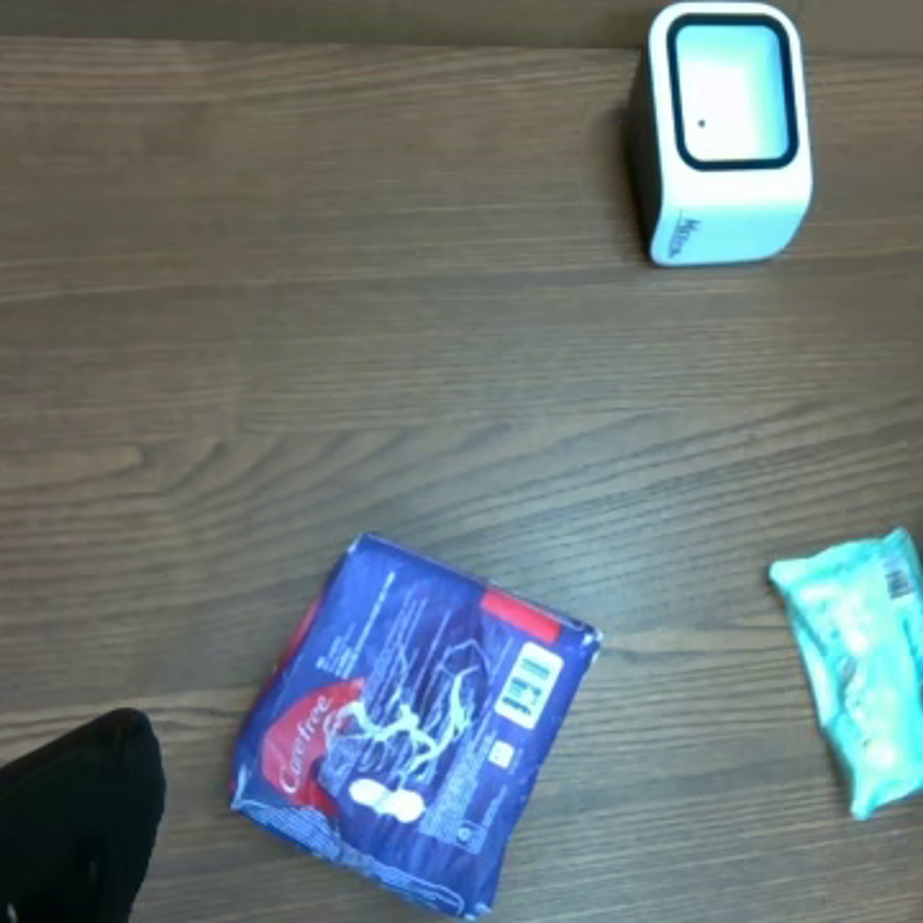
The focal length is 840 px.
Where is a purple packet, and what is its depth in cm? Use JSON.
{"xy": [411, 706], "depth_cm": 34.3}
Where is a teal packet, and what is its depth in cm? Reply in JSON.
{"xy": [855, 590], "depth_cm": 44.8}
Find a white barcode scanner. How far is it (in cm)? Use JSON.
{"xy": [719, 144], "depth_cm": 45.0}
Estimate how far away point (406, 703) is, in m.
0.34
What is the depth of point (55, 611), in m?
0.39
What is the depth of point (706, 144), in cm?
44.9
